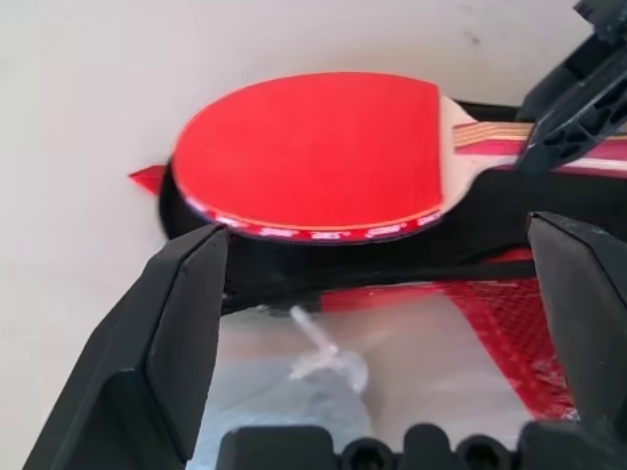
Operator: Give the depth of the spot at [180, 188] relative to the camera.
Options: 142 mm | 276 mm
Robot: 276 mm
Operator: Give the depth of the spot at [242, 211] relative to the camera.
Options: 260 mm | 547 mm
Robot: 260 mm
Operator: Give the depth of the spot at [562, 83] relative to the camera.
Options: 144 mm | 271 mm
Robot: 271 mm
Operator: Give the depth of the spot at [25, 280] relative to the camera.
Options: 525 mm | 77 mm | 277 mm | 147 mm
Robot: 277 mm
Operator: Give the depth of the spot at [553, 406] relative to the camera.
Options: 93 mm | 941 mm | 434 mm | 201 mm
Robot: 201 mm
